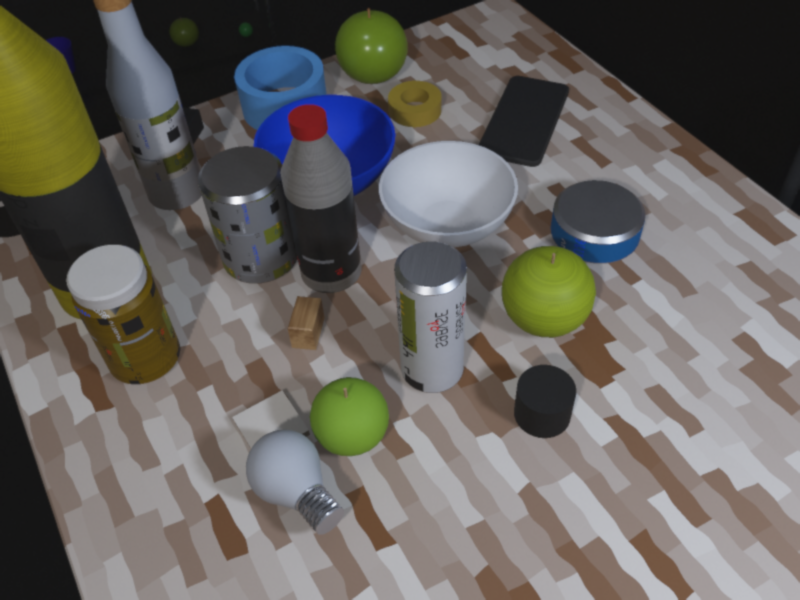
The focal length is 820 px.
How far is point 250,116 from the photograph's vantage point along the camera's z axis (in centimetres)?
90.8

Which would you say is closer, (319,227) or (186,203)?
(319,227)

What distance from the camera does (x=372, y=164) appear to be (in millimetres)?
854

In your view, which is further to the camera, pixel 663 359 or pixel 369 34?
pixel 369 34

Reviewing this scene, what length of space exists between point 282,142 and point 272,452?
387mm

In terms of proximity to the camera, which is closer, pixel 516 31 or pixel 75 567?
pixel 75 567

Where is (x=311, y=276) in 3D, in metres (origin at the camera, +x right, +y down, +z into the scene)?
(-0.081, -0.021, 0.747)

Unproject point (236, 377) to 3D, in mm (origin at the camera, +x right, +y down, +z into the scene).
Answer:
(-140, 66, 702)

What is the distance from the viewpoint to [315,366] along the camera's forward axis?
0.706m

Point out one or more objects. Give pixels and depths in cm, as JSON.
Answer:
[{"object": "bottle", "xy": [320, 203], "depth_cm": 67.2}, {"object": "cylinder", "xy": [544, 401], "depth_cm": 63.2}]

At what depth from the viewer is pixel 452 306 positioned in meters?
0.600

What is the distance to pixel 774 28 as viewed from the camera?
7.657ft

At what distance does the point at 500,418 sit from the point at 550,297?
10.6 centimetres

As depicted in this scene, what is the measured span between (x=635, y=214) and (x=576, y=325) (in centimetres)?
14.5

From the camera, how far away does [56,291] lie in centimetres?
72.8

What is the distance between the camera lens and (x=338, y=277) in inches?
29.32

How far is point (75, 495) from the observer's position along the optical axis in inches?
25.06

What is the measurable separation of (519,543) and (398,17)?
2117mm
